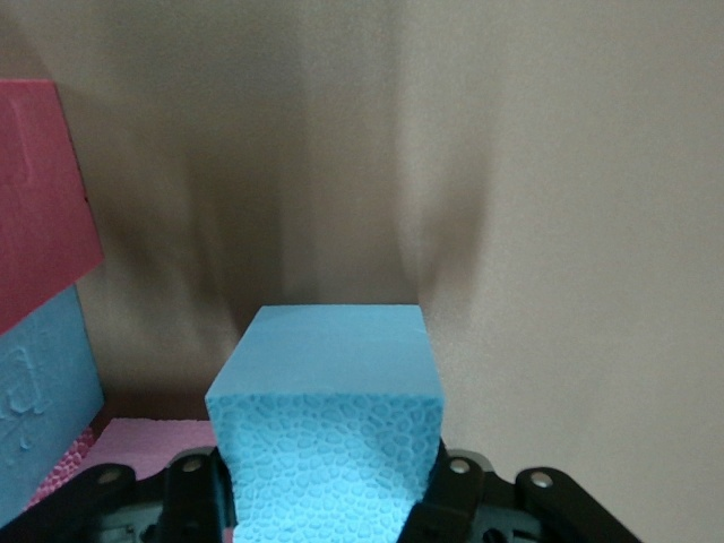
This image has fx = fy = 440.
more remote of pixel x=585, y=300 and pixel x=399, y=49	pixel x=585, y=300
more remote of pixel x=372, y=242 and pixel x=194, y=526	pixel x=372, y=242
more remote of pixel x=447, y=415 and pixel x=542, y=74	pixel x=447, y=415
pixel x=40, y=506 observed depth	0.097 metres
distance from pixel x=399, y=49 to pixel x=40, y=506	0.148 metres
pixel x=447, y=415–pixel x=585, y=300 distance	0.072 metres
